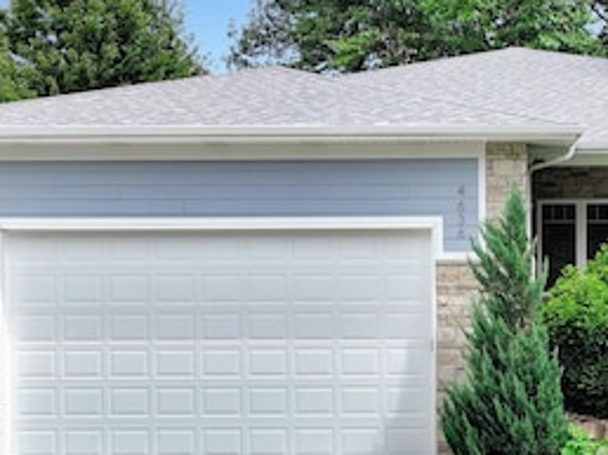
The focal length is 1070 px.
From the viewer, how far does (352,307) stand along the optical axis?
9735 millimetres

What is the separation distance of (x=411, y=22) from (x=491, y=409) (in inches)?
769

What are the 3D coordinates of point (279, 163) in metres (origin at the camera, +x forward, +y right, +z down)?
(9.84, -0.20, -0.56)

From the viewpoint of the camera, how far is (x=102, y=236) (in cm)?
1009

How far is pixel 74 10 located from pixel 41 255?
1914 centimetres

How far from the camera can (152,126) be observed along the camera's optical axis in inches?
383

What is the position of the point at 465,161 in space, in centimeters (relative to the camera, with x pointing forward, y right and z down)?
(959, 146, -60)

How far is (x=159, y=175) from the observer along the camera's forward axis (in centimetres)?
1000

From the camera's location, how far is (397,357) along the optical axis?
9.65 metres

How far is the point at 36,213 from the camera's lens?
33.2 feet

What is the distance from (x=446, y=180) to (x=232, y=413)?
9.51 ft

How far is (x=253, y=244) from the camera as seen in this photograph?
32.5ft

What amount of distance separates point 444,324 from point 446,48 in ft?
55.7

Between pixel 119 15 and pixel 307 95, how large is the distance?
1813cm

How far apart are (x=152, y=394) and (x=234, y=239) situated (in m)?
1.61

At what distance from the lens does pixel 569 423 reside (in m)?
9.33

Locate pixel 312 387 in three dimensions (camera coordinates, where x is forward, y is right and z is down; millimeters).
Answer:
(9770, 79, 1465)

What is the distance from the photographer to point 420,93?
13.5 meters
